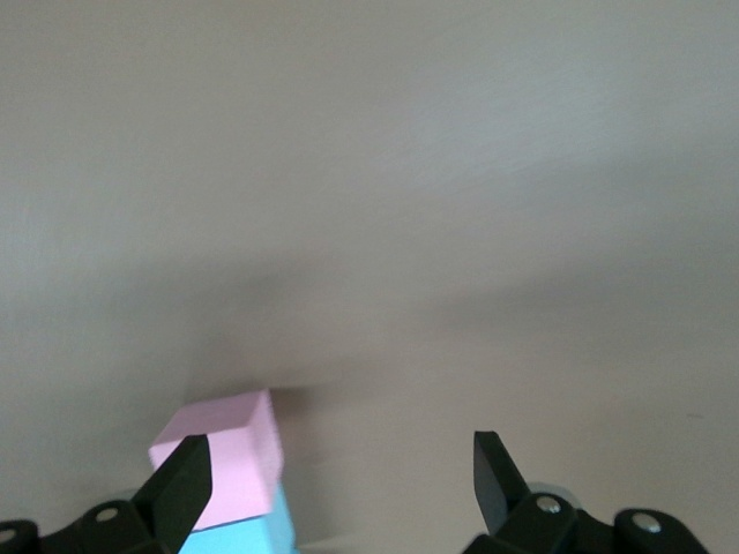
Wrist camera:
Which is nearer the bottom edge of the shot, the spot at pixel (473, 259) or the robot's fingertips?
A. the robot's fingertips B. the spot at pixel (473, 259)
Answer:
A
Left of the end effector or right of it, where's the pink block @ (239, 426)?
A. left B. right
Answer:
A
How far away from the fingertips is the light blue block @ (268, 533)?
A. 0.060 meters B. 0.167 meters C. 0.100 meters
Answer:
B
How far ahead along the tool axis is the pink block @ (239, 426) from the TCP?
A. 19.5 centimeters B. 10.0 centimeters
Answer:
B
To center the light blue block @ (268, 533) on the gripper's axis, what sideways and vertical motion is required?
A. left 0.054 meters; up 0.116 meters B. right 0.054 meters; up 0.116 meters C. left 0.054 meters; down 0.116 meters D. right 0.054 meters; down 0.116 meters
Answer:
C
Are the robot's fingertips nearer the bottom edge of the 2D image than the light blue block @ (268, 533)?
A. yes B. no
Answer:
B
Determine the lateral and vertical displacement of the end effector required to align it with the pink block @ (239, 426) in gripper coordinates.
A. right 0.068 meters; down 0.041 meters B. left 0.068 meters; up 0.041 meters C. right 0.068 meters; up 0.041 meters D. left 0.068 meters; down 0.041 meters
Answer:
D
